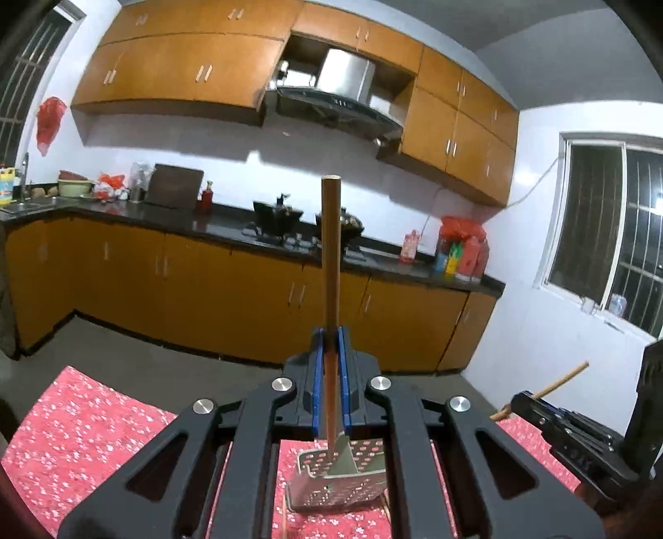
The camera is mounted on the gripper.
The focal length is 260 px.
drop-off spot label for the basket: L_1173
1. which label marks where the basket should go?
L_1173
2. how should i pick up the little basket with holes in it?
grip it gently by the rim so the thin sides don't bend.
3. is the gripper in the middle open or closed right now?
closed around a wooden stick
4. Looking at this photo, what's the depth of the spot at 340,481? Use a full sentence.
The camera is separated from the spot at 340,481 by 207 millimetres.
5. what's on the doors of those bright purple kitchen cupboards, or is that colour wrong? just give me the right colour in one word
brown
